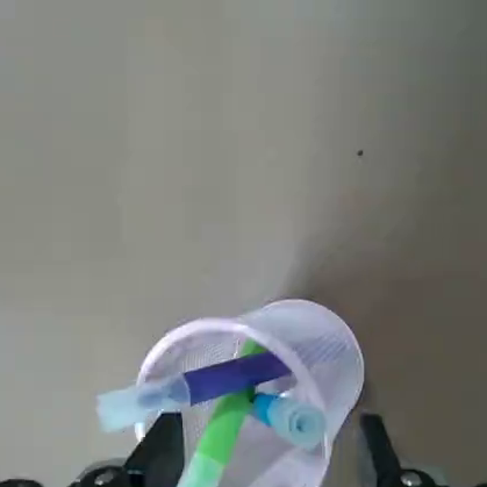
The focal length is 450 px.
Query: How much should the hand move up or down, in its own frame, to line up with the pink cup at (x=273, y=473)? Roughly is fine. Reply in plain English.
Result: The TCP, moving up or down in the gripper's frame to center on the pink cup at (x=273, y=473), needs to go 43 millimeters down.
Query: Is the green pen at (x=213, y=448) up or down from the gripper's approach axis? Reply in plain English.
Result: In the gripper's own frame, the vertical direction toward the green pen at (x=213, y=448) is down.
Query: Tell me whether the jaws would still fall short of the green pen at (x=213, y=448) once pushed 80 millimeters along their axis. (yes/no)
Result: No
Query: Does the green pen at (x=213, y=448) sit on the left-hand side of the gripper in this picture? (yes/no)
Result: Yes
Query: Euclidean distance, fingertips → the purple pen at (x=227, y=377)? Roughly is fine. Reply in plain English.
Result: Distance from the claw tips to the purple pen at (x=227, y=377) is estimated at 58 millimeters.
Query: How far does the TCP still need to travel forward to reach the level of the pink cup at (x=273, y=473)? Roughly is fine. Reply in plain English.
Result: The pink cup at (x=273, y=473) lies ahead of the gripper tips, along the gripper axis, by 47 millimeters.
